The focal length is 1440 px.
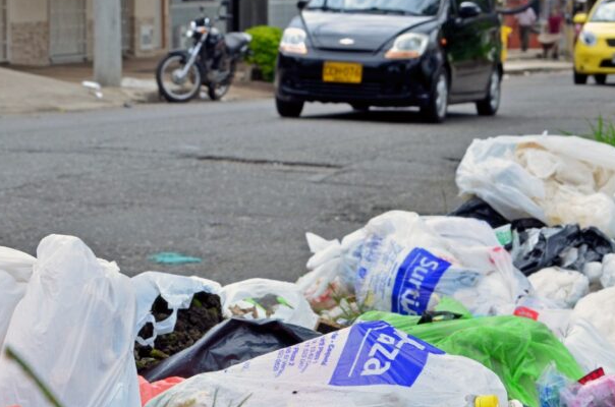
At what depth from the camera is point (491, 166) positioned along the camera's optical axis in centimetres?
565

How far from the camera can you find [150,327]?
3.74 metres

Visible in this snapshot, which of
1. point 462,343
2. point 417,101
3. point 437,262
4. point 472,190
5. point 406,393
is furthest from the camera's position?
point 417,101

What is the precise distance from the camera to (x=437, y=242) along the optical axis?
15.5 feet

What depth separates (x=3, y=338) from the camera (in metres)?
2.93

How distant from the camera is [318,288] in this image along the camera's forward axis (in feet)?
16.0

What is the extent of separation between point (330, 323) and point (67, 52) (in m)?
21.7

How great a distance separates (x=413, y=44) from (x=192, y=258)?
7610mm

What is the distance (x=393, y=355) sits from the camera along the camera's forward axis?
106 inches

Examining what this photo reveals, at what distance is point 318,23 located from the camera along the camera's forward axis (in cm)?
1353

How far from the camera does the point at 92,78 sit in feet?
69.2

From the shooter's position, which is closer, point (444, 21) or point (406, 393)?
point (406, 393)

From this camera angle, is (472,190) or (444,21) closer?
(472,190)

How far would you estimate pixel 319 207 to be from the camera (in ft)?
24.1

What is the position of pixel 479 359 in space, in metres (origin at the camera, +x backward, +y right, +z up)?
(-3.65, 0.44, -0.40)

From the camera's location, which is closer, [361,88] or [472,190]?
[472,190]

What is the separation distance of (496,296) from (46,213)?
3060mm

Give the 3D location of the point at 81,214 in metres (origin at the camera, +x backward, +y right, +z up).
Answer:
(-6.89, -1.08, -0.05)

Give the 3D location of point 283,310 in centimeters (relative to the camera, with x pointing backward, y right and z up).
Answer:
(-403, -7, -30)

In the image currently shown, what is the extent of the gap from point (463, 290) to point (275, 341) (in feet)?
3.44

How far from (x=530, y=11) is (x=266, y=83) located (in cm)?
1997

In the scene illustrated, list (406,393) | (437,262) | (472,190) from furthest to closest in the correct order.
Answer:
(472,190) > (437,262) > (406,393)

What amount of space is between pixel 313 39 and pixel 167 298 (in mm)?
9729
